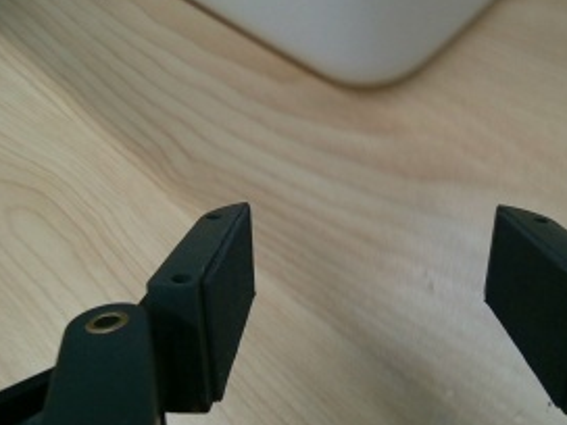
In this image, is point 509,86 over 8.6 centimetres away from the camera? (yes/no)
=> Yes.
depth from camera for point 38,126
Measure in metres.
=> 0.218
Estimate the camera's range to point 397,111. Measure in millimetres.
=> 185
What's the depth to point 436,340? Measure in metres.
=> 0.138
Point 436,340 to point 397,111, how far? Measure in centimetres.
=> 9.6
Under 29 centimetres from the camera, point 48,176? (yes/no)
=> Yes.
